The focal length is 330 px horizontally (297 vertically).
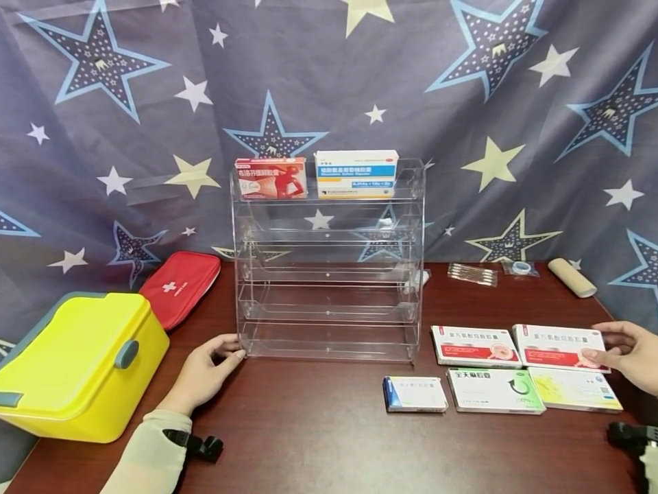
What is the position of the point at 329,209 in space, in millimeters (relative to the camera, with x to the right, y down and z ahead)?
(-1, -87, 691)

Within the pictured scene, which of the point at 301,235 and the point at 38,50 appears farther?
the point at 301,235

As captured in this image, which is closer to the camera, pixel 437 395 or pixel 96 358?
pixel 96 358

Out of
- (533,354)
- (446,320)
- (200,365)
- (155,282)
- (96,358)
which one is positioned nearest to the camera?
(96,358)

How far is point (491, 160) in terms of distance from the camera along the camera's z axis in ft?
2.109

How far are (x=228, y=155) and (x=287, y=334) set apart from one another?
16.28 inches

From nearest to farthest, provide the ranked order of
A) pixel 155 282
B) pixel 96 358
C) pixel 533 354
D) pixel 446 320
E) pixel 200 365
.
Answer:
pixel 96 358 < pixel 200 365 < pixel 533 354 < pixel 446 320 < pixel 155 282

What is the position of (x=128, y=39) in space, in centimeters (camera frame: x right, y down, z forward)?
(-32.0, -36.8, 51.2)

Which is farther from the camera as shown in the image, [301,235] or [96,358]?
[301,235]

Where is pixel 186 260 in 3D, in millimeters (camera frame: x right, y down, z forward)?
(-349, 35, 791)

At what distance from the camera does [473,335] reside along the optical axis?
0.618m

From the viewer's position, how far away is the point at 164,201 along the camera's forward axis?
714 millimetres

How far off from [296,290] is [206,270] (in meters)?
0.219

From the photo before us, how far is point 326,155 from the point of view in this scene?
20.48 inches

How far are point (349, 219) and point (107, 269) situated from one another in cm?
51.3

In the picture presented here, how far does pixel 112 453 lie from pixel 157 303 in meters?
0.298

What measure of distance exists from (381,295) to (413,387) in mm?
253

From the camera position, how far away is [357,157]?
0.516 meters

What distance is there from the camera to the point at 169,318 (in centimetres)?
65.3

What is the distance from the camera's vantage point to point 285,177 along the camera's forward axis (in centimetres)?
53.6

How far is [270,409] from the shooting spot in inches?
21.12

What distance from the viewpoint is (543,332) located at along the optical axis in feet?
1.953

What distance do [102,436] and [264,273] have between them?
44.3 cm
